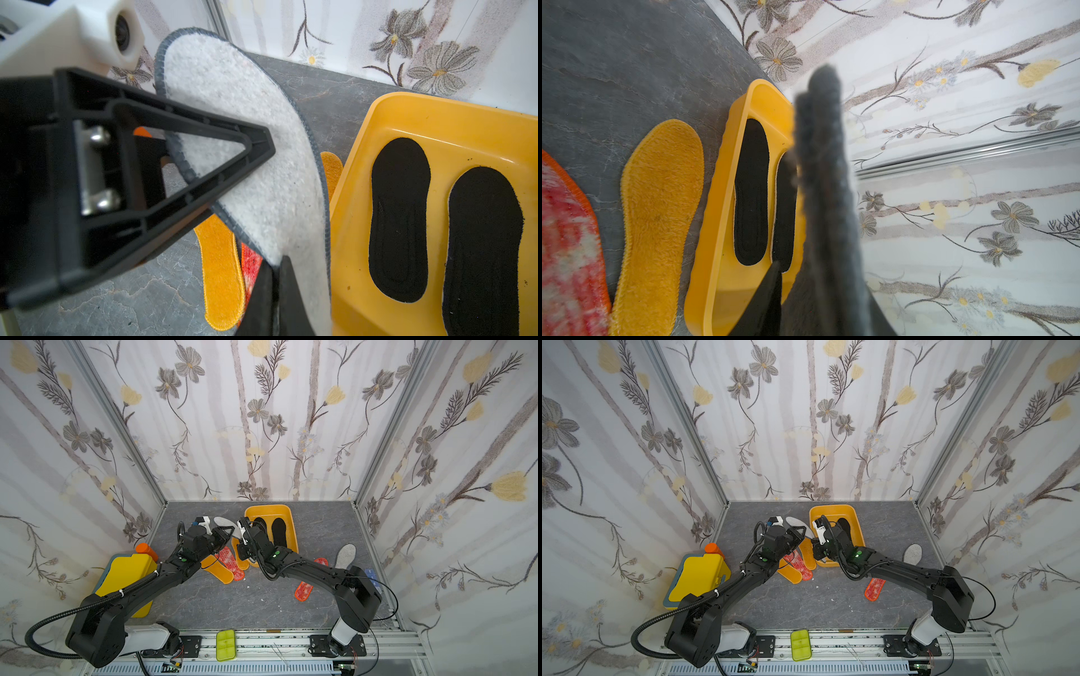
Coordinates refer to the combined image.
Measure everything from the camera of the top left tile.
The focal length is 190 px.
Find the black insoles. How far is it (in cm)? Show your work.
Position in the image: (398, 217)
Endpoints: (397, 300), (402, 138)
Apparent size = sqrt((402 - 397)**2 + (300 - 138)**2) = 162 px
Actual size ~ 23.0 cm
Depth = focal length * actual size / apparent size = 190 * 23.0 / 162 = 27.0 cm
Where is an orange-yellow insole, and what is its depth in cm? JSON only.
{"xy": [221, 275], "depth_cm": 27.4}
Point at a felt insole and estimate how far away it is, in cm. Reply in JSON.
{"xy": [292, 162], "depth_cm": 11.0}
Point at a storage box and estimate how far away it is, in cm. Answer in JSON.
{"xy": [407, 104], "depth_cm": 30.6}
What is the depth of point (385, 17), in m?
0.375
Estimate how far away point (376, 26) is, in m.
0.394
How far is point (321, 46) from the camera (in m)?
0.487
